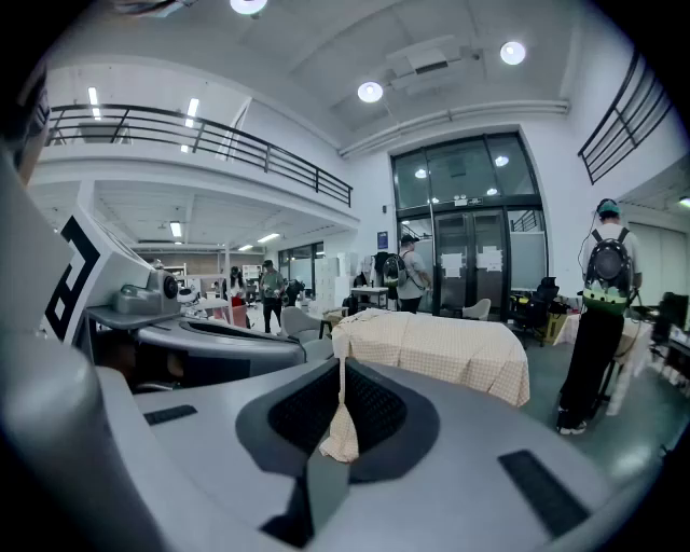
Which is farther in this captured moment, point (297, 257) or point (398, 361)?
point (297, 257)

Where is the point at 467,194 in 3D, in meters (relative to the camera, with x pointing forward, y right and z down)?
(2.959, 2.843, -1.984)

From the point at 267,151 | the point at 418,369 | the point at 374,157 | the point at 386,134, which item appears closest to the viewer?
the point at 418,369

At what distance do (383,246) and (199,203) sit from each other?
13.735ft

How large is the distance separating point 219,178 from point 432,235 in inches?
170.40

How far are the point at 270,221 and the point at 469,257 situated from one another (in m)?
4.868

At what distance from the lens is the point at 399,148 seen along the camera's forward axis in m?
3.542

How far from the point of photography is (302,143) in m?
3.114

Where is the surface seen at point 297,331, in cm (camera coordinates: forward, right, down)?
(146.2, -44.1, 48.0)

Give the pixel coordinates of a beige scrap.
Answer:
(341,431)

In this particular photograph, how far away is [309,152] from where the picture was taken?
3294 mm

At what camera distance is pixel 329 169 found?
12.503 feet

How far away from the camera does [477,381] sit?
0.563 metres

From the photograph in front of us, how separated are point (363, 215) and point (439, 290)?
278.7 centimetres

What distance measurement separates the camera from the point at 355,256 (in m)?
4.493

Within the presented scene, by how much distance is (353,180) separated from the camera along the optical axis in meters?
4.400

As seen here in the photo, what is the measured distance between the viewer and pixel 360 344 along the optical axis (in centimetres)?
93.8

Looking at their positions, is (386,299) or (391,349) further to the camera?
(386,299)
